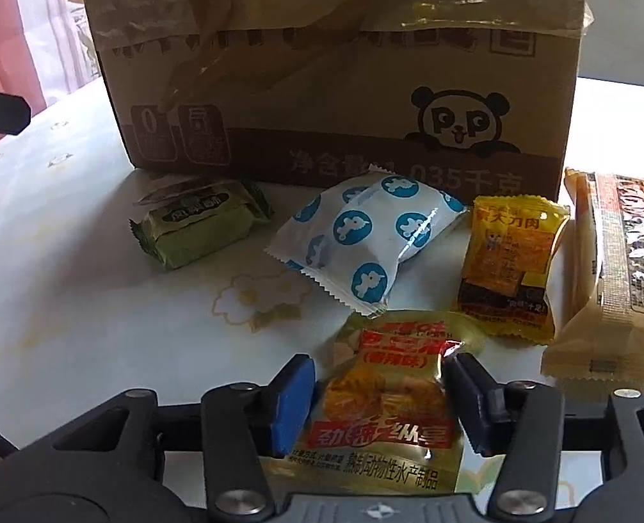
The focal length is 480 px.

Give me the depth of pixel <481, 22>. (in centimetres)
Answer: 17.5cm
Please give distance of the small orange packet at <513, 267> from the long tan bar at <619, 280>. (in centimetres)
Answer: 4.3cm
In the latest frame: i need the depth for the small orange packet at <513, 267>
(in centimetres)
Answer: 17.5cm
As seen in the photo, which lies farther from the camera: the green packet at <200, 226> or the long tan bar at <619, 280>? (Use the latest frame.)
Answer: the green packet
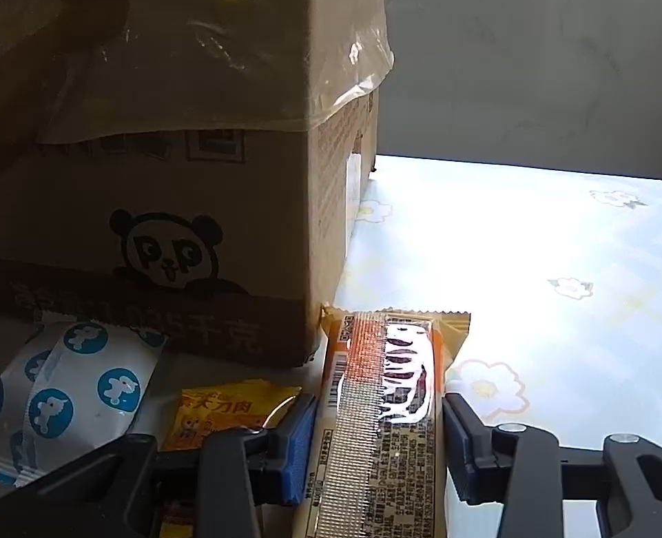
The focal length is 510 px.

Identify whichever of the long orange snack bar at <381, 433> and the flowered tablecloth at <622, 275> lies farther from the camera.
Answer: the flowered tablecloth
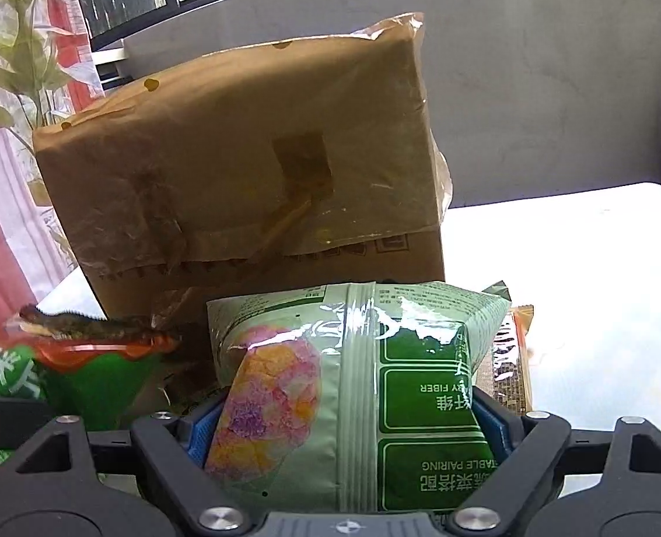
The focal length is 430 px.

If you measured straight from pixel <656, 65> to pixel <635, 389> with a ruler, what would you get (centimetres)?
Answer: 175.2cm
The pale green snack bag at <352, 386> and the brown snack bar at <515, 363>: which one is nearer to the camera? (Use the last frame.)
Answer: the pale green snack bag
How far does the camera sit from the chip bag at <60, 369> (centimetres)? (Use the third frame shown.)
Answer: 14.4cm
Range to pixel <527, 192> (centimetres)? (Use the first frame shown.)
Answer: 22.2cm
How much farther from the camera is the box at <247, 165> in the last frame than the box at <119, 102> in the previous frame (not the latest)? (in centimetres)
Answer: 10.3cm
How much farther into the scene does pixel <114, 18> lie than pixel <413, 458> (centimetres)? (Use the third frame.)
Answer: 135.1cm
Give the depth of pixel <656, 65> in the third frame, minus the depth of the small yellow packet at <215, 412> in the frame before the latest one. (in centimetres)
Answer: 107.1cm
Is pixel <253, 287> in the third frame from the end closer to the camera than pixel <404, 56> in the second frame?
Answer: yes
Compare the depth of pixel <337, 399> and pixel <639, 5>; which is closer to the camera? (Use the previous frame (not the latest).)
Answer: pixel <337, 399>
